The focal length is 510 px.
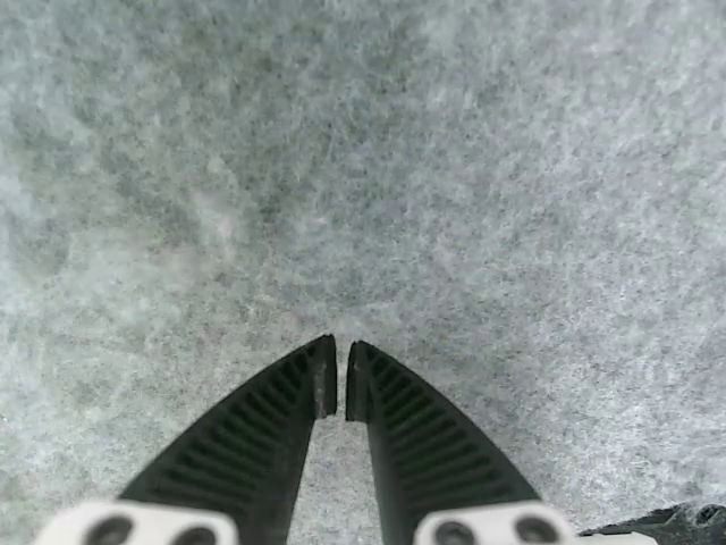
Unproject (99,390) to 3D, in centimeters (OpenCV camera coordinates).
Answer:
(-9.0, 4.3, 18.0)

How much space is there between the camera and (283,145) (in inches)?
5.44

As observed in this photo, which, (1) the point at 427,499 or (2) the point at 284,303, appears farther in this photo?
(2) the point at 284,303

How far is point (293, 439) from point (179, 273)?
77 millimetres

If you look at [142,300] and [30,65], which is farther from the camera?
[142,300]

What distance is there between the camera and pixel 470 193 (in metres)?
0.141

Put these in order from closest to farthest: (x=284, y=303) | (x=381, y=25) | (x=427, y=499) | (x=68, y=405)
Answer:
1. (x=427, y=499)
2. (x=381, y=25)
3. (x=284, y=303)
4. (x=68, y=405)

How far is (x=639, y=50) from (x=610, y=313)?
0.074 metres

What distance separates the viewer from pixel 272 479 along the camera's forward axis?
88mm

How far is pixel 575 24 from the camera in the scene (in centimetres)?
12.1

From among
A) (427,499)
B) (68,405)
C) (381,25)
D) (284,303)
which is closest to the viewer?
(427,499)

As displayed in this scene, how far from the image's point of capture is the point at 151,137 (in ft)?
0.459

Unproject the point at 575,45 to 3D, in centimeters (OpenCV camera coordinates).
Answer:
(5.2, -5.2, 12.4)

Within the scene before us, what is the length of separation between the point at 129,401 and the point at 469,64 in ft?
0.507

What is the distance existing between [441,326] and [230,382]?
7.3cm

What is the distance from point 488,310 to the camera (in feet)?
0.514

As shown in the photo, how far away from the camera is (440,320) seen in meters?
0.159

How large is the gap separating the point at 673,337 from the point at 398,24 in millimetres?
122

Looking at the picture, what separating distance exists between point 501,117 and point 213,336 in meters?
0.109

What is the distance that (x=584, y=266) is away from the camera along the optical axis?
14.9cm

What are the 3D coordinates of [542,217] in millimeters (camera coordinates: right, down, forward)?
(52, -13, 144)

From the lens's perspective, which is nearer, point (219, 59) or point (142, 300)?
point (219, 59)

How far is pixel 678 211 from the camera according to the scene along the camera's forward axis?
141 millimetres
